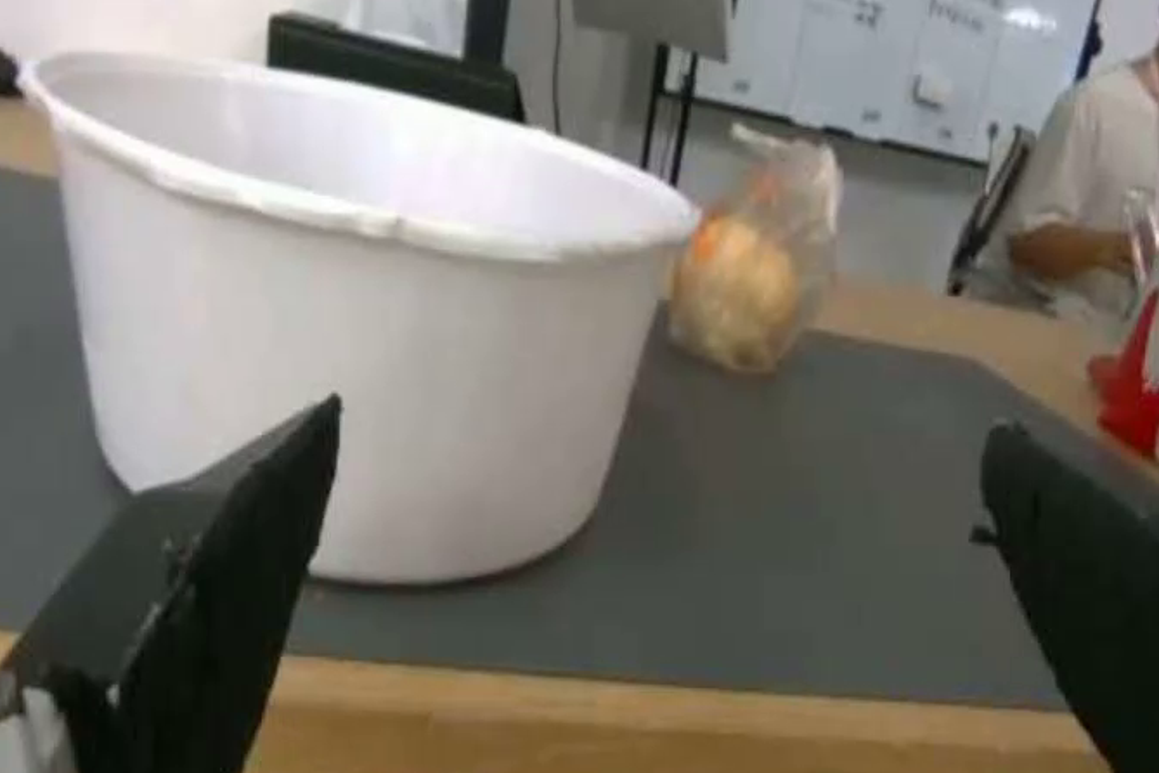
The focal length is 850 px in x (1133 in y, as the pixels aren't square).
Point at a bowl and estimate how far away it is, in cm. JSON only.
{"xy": [352, 328], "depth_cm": 23.3}
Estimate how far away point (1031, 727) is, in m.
0.304
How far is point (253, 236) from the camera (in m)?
0.222
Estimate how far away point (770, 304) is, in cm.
51.3
